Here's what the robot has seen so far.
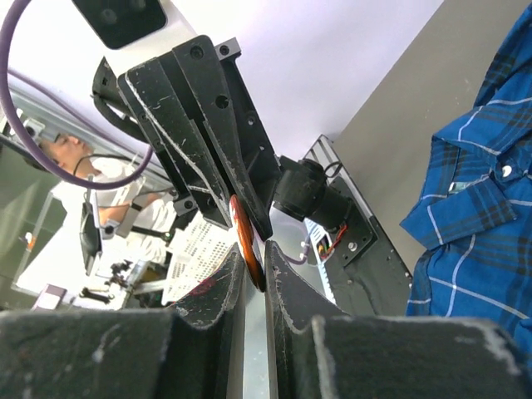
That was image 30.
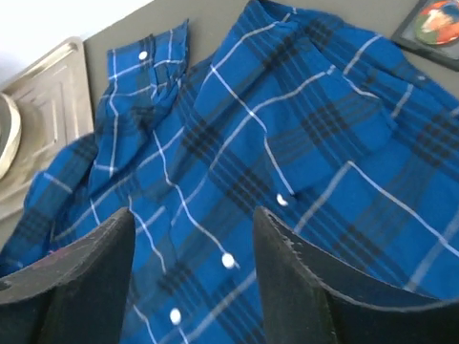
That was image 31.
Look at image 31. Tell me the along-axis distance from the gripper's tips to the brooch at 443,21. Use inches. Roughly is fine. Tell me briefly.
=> 10 inches more.
